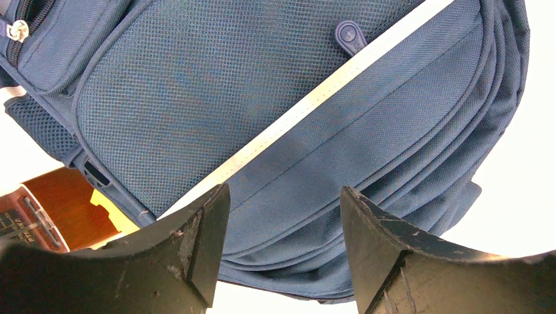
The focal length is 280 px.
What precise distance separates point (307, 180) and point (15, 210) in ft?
0.843

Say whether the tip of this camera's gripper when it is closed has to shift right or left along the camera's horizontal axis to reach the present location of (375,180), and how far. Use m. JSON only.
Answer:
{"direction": "right", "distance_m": 0.054}

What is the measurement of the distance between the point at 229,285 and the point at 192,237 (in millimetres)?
245

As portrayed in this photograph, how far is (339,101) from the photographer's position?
0.514ft

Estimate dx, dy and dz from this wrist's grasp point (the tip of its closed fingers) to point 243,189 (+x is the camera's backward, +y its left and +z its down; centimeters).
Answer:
(-2.6, 2.4, 0.1)

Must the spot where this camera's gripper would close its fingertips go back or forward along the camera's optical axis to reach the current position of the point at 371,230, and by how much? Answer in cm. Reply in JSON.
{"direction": "back", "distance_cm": 5.7}

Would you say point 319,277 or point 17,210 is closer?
point 319,277

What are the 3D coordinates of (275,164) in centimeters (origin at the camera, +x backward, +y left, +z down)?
(-16.9, 0.4, 0.4)

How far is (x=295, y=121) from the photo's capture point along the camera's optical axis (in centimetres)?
16.1

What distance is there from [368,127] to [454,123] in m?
0.053

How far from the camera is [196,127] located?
0.172 metres

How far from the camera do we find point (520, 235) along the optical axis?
0.824 ft

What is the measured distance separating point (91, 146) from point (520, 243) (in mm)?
355

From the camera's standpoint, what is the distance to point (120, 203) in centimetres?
23.5

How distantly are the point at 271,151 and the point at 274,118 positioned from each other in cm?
2.0

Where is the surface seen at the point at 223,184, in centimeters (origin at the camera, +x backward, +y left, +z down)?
(-14.3, 3.0, 1.4)

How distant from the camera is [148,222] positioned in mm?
188

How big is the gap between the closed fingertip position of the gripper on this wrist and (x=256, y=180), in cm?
2.9

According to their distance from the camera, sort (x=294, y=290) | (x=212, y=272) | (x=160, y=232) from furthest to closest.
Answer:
(x=294, y=290) > (x=212, y=272) > (x=160, y=232)

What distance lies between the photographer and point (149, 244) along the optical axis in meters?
0.072

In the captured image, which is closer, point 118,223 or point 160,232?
point 160,232

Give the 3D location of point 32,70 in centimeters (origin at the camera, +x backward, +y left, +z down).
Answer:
(-18.6, 16.6, -5.7)

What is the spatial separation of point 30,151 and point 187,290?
347 millimetres

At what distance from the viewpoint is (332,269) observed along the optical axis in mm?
197

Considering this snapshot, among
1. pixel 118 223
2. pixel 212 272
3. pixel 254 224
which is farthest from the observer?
pixel 118 223

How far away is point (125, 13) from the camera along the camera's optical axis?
0.550 ft

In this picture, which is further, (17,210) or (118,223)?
(118,223)
